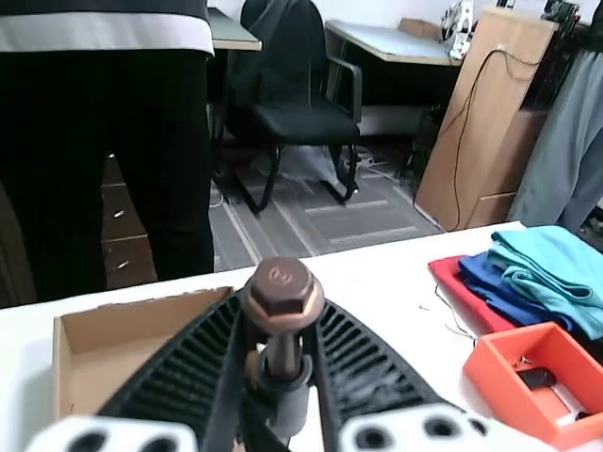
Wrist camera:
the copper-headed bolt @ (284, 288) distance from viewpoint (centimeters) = 11
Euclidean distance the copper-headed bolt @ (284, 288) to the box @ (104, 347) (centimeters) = 34
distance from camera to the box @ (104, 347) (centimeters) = 39
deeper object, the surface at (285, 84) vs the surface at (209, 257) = surface at (285, 84)
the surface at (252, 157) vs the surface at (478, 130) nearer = surface at (478, 130)
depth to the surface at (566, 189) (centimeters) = 171
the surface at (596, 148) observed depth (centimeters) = 168
